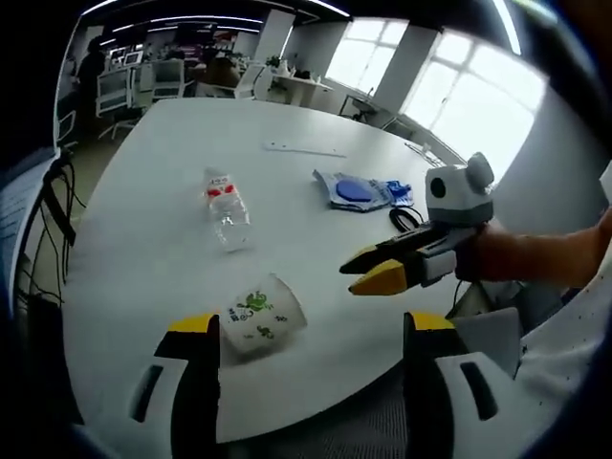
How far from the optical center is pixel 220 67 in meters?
1.600

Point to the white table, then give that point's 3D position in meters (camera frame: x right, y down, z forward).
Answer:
(143, 249), at (-0.246, 0.032, 0.219)

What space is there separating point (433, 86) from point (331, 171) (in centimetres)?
277.6

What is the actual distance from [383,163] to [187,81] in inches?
99.04

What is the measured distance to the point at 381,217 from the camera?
18.76 inches

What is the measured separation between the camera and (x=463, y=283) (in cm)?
41.5

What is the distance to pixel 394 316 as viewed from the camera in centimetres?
29.0

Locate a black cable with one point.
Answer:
(404, 218)

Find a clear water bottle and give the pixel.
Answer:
[228,210]

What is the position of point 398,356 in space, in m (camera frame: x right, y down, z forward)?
(0.132, 0.196, 0.239)

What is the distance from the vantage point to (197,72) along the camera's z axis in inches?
64.98

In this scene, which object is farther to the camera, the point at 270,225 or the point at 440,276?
the point at 270,225

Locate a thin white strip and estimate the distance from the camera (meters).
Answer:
[306, 149], 0.601 meters

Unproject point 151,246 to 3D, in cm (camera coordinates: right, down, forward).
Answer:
(-23.6, 2.8, 22.7)

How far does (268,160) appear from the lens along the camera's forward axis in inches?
19.15

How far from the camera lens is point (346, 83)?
329.1 cm

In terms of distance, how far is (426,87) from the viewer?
6.522 feet

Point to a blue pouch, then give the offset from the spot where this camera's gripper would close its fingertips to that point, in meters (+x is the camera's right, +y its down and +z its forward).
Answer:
[356,191], offset (0.115, -0.140, 0.372)

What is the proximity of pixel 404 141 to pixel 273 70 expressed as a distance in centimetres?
267.2

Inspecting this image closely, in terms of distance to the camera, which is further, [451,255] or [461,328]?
[461,328]

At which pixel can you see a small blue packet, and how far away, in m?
(397,191), 0.563 m

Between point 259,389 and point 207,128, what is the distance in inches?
26.11

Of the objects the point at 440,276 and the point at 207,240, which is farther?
the point at 207,240
